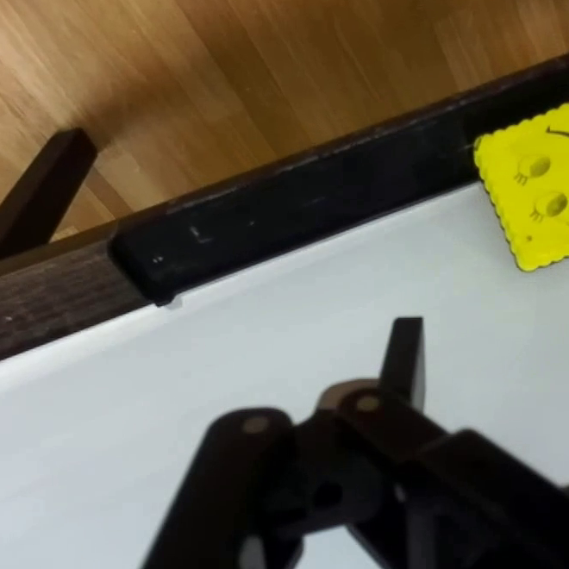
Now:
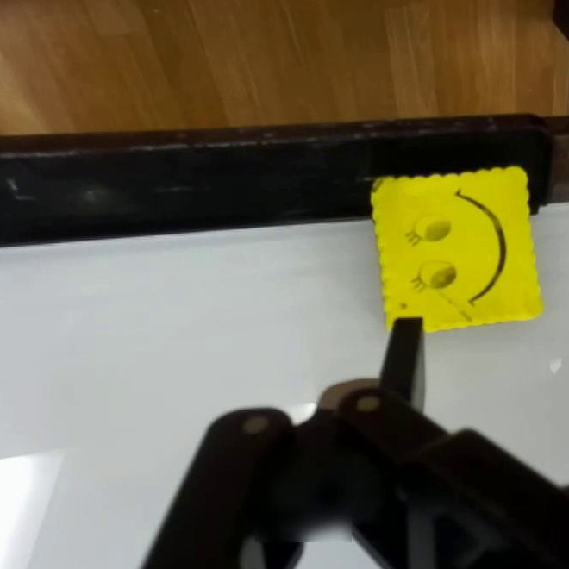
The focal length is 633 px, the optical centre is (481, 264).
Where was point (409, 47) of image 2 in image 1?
[463, 51]
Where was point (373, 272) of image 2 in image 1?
[494, 226]
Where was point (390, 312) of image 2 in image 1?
[520, 248]
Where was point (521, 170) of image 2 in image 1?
out of view
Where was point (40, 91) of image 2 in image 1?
[175, 188]
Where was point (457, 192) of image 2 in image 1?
[547, 129]
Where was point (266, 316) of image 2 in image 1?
[415, 287]
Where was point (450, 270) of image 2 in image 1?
[561, 197]
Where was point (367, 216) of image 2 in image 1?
[475, 179]
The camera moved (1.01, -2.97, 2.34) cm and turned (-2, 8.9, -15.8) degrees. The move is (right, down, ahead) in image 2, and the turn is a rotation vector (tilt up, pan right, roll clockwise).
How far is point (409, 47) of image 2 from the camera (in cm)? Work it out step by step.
Same point in image 1: (463, 51)
Lens distortion: small
Without the rotation = (463, 51) rotated by (2, -8.9, 15.8) degrees = (427, 14)
Disparity in y = 14 - 47 = -33 px
Pixels from centre = 14 - 264 = -250 px
Depth = (focal length · move down - pixels from centre · move ahead) / disparity = (633 · (-2.97) - (-250) · 2.34) / (-33) = (-1880.01 - (-585)) / (-33) = -1295.01 / (-33) = 39.2 cm
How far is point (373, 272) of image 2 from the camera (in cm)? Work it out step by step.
Same point in image 1: (494, 226)
Lens distortion: small
Without the rotation = (494, 226) rotated by (2, -8.9, 15.8) degrees = (409, 195)
Disparity in y = 195 - 272 = -77 px
Pixels from centre = 195 - 264 = -69 px
Depth = (focal length · move down - pixels from centre · move ahead) / disparity = (633 · (-2.97) - (-69) · 2.34) / (-77) = (-1880.01 - (-161.46)) / (-77) = -1718.55 / (-77) = 22.3 cm
